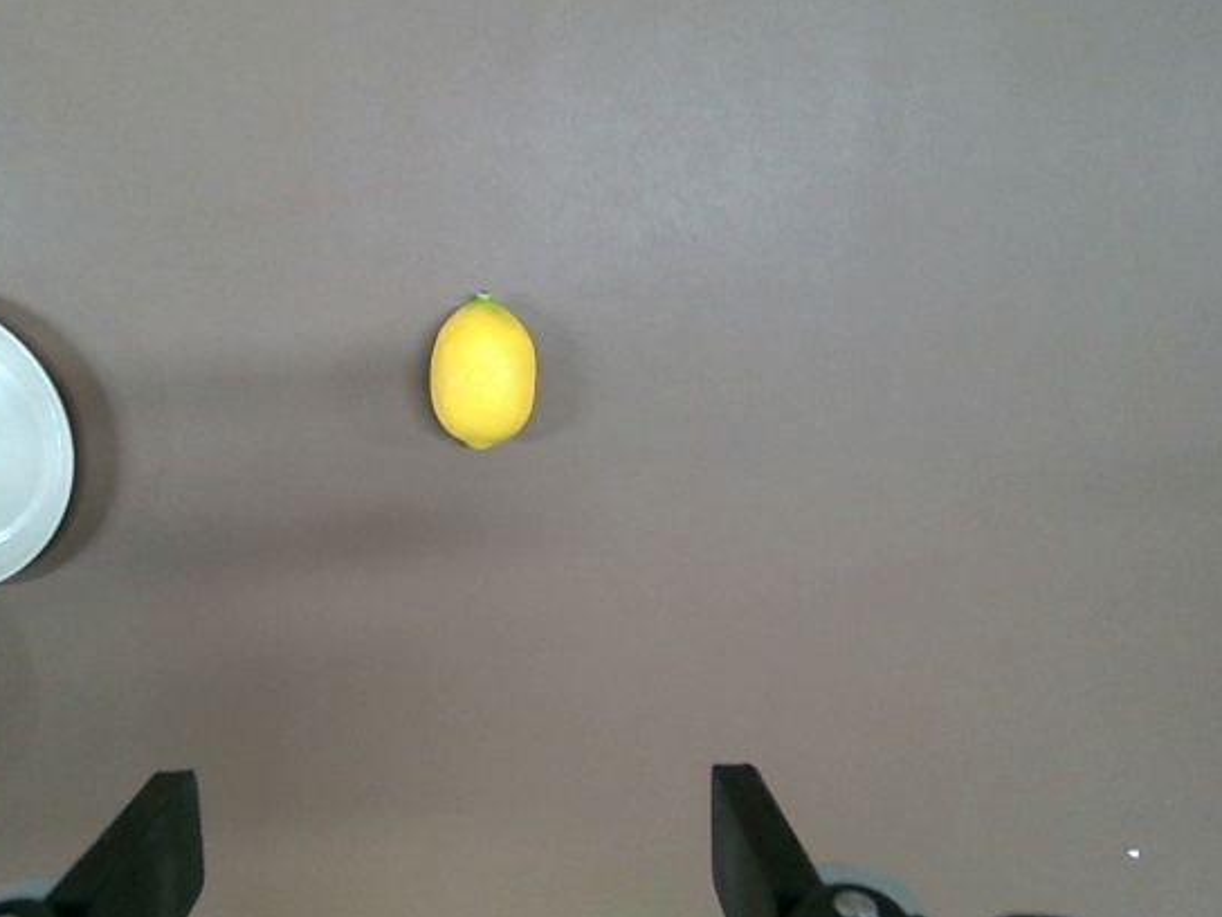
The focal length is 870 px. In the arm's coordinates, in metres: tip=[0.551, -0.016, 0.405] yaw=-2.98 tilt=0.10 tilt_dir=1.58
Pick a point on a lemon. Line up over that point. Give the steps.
Lemon: at (481, 358)
Spot straight below the gripper: (500, 432)
Error right in the picture ≈ -0.010 m
Error up in the picture ≈ 0.044 m
Picture right, in the arm's axes = (cos(yaw), sin(yaw)) = (cos(-2.98), sin(-2.98)) = (-0.987, -0.161)
Picture up, in the arm's axes = (-sin(yaw), cos(yaw)) = (0.161, -0.987)
Move = error right * picture right + error up * picture up = -0.010 * (-0.987, -0.161) + 0.044 * (0.161, -0.987) = (0.017, -0.042) m
Target = tip + move = (0.551, -0.016) + (0.017, -0.042) = (0.568, -0.058) m
Length of the move = sqrt(0.017^2 + (-0.042)^2) = 0.045 m
Lined up to begin with (within 0.02 m)? 0.045 >= 0.02, so no
